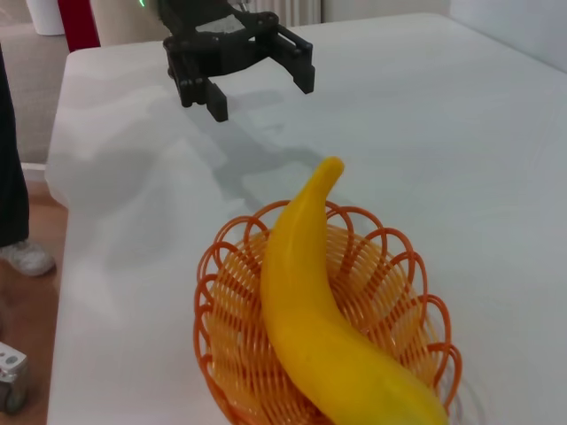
### Are the camera and point (x=125, y=355) more than 20 cm apart? (Y/N)
Y.

### Point (x=10, y=396) or point (x=470, y=343): which one is nearer the camera?
point (x=470, y=343)

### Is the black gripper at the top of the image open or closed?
It is open

### In this picture, how far from the camera is the basket at (x=231, y=346) (centimeters)? Leave out the unit.
28.9

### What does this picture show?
A yellow banana rests in an orange woven basket on a white table, with a black robotic gripper near the top of the view.

### What is the Euclidean distance between the basket at (x=231, y=346) and point (x=27, y=325) (centimeters)? Leave out the unit.
135.2

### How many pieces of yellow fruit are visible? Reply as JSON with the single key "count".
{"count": 1}

